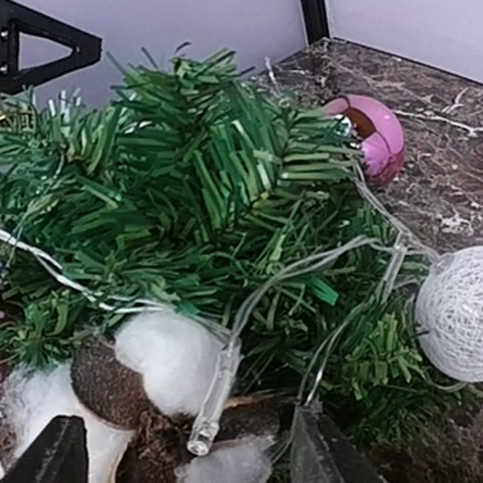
Operator: Which is horizontally closer to the image's left edge, the white cotton ornament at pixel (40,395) or the white textured ball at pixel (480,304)?
Robot: the white cotton ornament
Operator: Moving at the same steady speed straight from the camera, which could the gripper reach first, the pink bauble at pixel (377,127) or the cotton boll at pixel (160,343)?
Robot: the cotton boll
Operator: Suppose a person claims the white cotton ornament is farther from the lens than the pink bauble. Is that person wrong or right?
Robot: wrong
Operator: After rotating the photo 90 degrees counterclockwise, is the cotton boll lower or higher than the white cotton ornament?
Robot: higher
Operator: Which way should the pink bauble slide to reach the nearer side edge of the photo, right or left?
Robot: right
Operator: Looking at a transparency of this image from its reverse side, is the cotton boll to the right or left?
Robot: right
